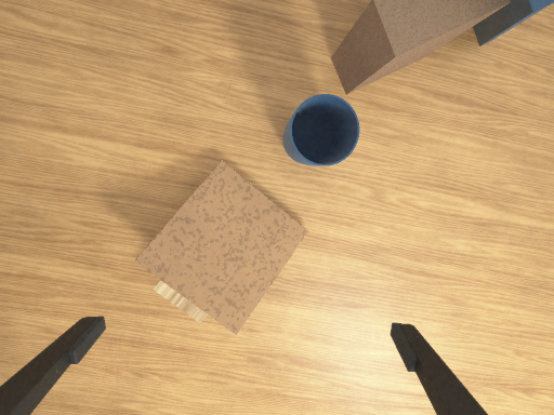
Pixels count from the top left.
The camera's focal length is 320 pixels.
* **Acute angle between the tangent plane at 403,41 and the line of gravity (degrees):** 90 degrees
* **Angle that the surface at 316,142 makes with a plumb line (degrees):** 90 degrees
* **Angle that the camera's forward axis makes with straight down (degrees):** 9 degrees
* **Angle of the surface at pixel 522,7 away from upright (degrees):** 28 degrees
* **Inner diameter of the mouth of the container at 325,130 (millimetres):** 53 millimetres
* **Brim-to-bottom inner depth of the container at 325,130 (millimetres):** 79 millimetres
